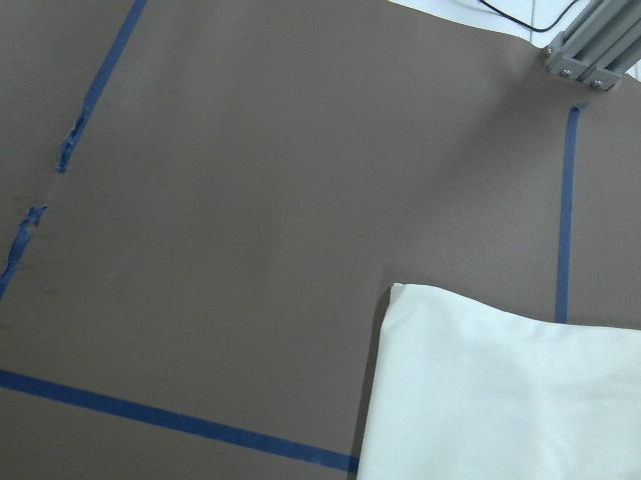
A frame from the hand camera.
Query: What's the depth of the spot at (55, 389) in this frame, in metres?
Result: 0.293
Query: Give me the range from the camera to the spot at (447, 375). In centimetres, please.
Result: 33.5
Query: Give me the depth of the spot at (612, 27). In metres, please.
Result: 0.391
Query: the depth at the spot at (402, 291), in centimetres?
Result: 35.0
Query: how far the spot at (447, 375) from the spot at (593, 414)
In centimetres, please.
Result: 11.6
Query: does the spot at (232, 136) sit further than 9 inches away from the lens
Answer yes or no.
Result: yes
